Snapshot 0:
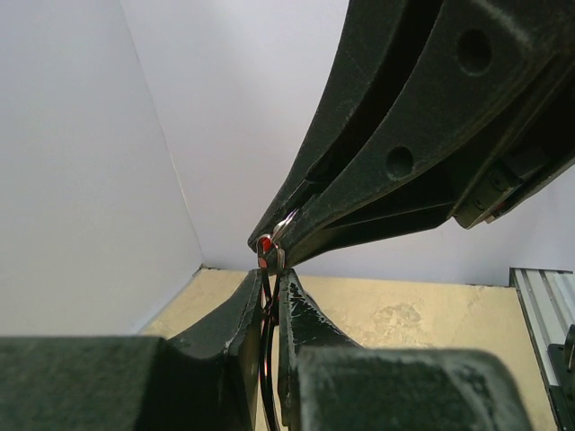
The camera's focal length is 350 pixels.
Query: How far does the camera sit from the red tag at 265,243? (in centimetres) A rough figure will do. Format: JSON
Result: {"result_cm": 14}
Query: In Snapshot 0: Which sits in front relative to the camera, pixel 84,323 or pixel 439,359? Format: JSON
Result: {"result": "pixel 439,359"}
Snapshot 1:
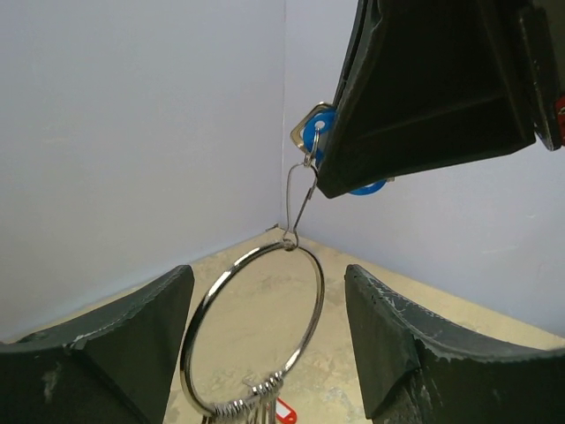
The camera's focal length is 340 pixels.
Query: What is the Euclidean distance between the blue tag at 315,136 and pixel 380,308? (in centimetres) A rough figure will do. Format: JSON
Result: {"result_cm": 7}
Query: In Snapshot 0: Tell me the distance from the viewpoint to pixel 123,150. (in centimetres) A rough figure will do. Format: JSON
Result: {"result_cm": 73}
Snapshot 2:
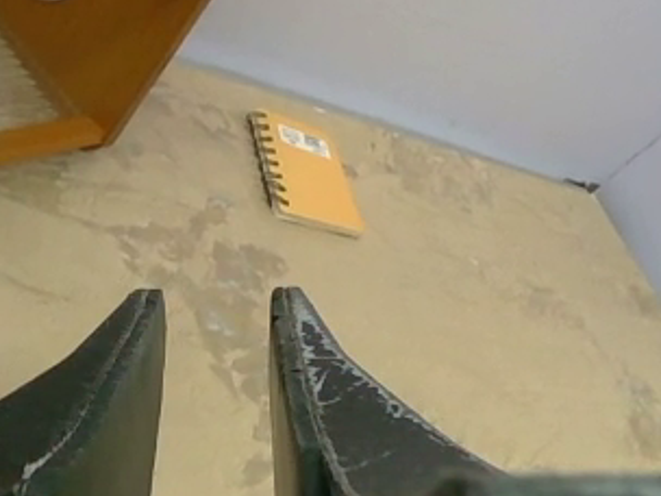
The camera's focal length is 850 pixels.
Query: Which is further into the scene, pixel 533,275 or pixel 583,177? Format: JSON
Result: {"result": "pixel 583,177"}
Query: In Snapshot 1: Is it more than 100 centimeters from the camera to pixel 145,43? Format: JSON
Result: {"result": false}
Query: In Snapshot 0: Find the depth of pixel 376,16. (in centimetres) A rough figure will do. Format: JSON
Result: {"result_cm": 8}
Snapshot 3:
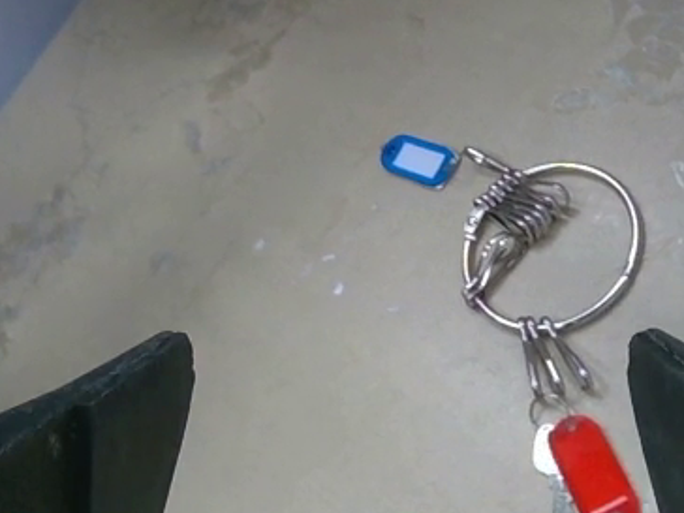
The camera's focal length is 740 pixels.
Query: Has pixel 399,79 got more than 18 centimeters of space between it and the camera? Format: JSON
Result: {"result": true}
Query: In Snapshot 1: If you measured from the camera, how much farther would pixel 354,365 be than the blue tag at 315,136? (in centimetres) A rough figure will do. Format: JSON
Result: {"result_cm": 35}
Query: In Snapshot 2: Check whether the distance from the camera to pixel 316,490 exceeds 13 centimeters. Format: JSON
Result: {"result": false}
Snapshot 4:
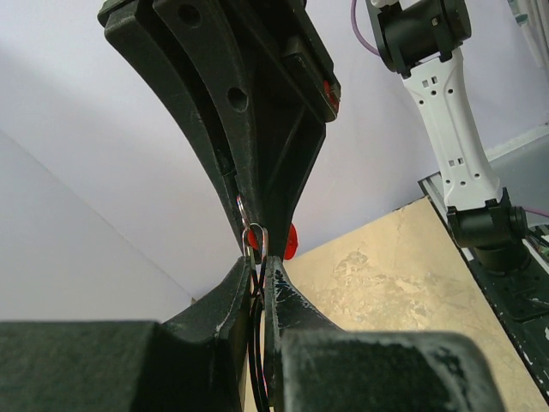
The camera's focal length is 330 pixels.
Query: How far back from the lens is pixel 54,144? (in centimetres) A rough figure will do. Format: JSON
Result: {"result_cm": 78}
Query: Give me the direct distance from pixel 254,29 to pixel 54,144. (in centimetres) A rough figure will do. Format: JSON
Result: {"result_cm": 84}
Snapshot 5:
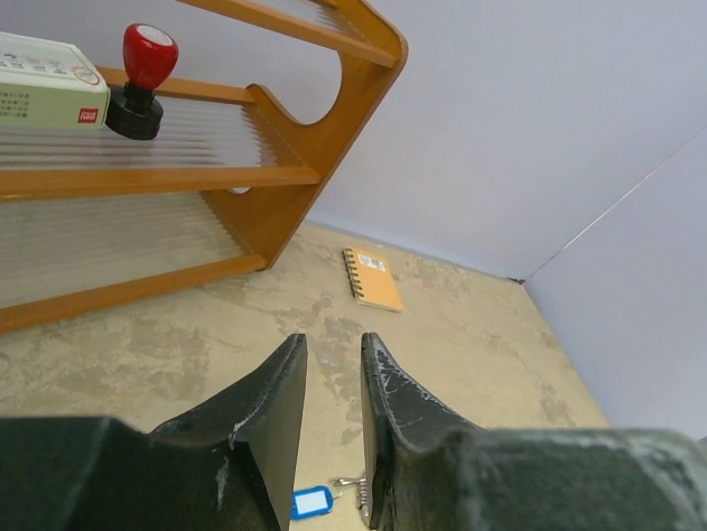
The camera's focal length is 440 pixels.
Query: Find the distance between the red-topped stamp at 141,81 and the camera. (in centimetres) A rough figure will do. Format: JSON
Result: {"result_cm": 32}
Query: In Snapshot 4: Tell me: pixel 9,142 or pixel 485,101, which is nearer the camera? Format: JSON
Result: {"result": "pixel 485,101"}
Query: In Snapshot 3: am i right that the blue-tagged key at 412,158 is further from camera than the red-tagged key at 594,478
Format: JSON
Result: {"result": true}
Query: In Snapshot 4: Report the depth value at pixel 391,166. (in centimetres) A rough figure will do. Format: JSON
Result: {"result_cm": 74}
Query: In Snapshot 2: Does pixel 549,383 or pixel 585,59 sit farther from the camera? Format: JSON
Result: {"result": "pixel 585,59"}
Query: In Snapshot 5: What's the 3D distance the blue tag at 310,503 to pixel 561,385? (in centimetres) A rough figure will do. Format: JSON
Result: {"result_cm": 56}
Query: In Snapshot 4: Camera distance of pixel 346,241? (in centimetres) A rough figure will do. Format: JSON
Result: {"result_cm": 79}
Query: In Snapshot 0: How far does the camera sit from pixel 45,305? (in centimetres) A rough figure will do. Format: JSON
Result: {"result_cm": 58}
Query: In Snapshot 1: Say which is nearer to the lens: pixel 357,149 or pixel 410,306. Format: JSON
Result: {"result": "pixel 410,306"}
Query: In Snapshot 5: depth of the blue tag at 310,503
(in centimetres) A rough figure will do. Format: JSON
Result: {"result_cm": 38}
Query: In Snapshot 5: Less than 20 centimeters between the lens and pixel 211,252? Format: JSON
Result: {"result": false}
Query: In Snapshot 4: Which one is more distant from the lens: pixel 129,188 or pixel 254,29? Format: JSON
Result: {"result": "pixel 129,188"}
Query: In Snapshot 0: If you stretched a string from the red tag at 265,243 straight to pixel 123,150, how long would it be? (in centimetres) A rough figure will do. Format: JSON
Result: {"result_cm": 70}
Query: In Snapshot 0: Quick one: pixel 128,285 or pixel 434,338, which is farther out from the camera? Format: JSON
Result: {"result": "pixel 128,285"}
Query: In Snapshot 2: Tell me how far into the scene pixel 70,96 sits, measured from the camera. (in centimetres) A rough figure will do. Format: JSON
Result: {"result_cm": 52}
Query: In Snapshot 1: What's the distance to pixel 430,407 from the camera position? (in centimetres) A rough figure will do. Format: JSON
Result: {"result_cm": 6}
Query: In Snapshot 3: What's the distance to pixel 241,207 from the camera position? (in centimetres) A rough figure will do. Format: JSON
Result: {"result_cm": 46}
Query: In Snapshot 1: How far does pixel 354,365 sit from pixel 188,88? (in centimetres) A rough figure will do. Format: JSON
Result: {"result_cm": 58}
